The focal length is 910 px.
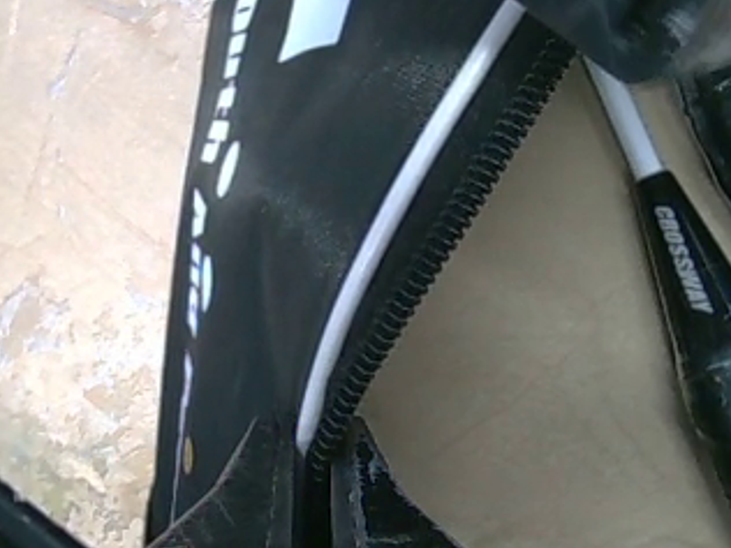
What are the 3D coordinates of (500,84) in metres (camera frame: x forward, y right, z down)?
(0.111, 0.016, -0.023)

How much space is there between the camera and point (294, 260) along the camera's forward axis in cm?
14.2

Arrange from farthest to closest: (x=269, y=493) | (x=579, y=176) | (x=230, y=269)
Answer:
(x=579, y=176)
(x=230, y=269)
(x=269, y=493)

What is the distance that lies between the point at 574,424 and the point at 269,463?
0.454 feet

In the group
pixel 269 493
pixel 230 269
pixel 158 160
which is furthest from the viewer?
pixel 158 160

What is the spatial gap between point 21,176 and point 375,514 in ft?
0.82

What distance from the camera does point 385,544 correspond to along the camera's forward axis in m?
0.09

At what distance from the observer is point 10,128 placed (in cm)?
31.4

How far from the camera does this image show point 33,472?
0.30 metres

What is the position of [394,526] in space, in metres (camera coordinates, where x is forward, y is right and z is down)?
(0.096, 0.003, 0.027)

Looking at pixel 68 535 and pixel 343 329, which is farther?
pixel 68 535

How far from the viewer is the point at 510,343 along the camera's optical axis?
0.24 m

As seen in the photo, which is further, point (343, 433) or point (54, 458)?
point (54, 458)

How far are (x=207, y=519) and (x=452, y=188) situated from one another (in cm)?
4.9

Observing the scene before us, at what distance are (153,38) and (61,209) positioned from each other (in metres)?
0.06

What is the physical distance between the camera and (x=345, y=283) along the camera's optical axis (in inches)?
4.75

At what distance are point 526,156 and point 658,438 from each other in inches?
3.19

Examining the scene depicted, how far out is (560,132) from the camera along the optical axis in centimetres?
24.6

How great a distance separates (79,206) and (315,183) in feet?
0.60

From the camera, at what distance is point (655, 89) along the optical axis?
237 mm

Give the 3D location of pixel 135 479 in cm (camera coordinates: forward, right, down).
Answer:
(28.3, -7.3, 6.6)

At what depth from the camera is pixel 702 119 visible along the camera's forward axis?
0.22 metres

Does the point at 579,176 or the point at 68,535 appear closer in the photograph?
the point at 579,176
